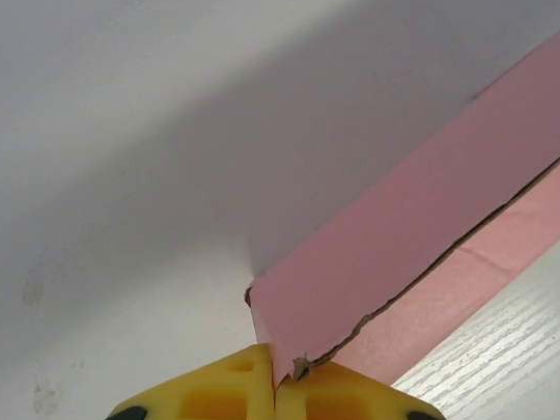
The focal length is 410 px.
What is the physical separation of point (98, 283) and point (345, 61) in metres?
0.170

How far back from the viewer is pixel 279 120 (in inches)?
8.27

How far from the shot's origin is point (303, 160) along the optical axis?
208 mm

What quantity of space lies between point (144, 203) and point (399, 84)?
0.477 ft

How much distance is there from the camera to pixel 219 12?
215mm

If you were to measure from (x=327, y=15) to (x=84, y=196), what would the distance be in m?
0.157

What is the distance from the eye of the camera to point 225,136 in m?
0.208

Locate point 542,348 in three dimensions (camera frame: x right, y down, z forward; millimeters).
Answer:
(131, 69, 202)

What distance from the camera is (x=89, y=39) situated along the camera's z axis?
21.1 centimetres

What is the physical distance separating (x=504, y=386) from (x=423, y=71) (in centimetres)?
16.5

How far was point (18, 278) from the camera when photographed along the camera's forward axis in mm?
197

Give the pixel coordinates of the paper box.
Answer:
(412, 238)

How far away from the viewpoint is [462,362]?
0.656 feet

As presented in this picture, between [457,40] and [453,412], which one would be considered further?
[457,40]

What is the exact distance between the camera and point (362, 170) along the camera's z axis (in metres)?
0.209

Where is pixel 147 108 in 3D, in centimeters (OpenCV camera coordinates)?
(-6.8, -5.2, 20.8)
